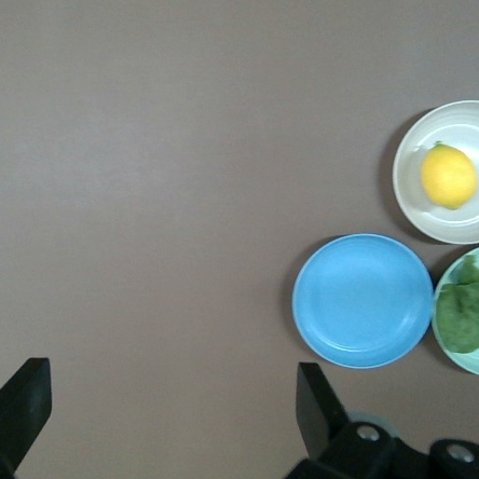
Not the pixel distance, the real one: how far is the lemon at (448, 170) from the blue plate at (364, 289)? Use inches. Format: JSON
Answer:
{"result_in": 7.8}
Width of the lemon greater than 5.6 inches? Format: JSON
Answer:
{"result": false}
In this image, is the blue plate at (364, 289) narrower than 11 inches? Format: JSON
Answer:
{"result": true}
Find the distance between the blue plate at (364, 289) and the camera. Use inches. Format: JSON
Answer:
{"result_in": 24.2}
